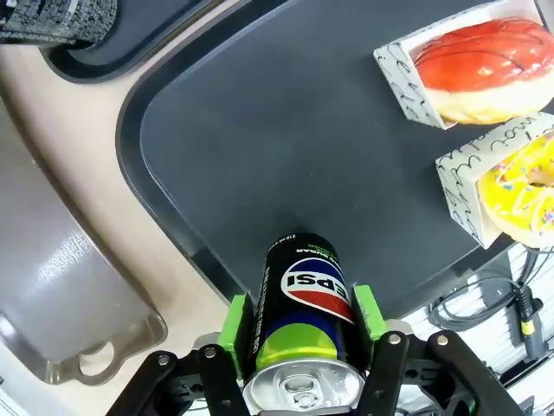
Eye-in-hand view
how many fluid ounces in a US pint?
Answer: 16 fluid ounces
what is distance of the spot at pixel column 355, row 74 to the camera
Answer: About 18.5 centimeters.
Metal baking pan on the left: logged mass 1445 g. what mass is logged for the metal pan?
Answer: 1445 g
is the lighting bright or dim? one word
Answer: Bright
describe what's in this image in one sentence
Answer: A gripper with green-padded fingers holds a black and lime Pepsi can over a dark tray, with two boxed donuts to the right and a metal pan to the left.
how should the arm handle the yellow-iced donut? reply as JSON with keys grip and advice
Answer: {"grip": "gentle", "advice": "hold it by its box and avoid touching the icing"}
